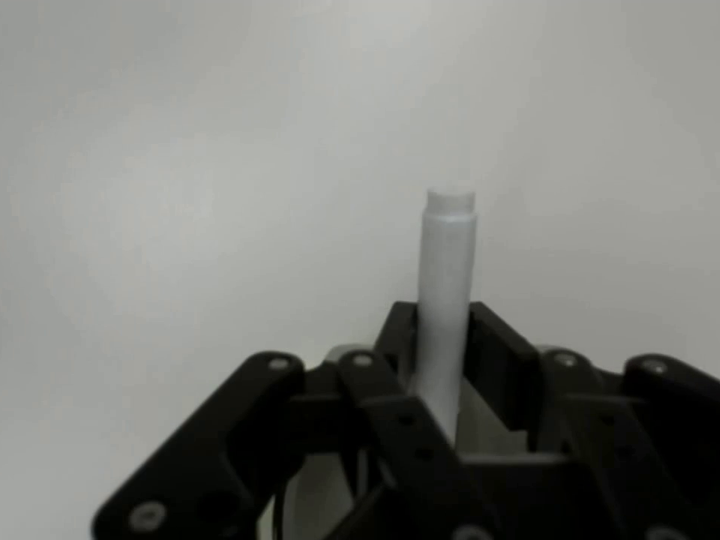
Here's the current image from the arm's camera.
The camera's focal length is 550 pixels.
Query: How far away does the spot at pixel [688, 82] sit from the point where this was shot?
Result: 13.7 inches.
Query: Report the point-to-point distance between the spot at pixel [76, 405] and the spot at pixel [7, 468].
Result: 1.3 inches.
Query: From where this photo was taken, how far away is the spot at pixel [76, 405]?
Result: 8.6 inches.
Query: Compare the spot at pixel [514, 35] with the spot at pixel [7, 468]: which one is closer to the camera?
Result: The spot at pixel [7, 468].
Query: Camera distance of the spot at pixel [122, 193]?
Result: 9.4 inches.
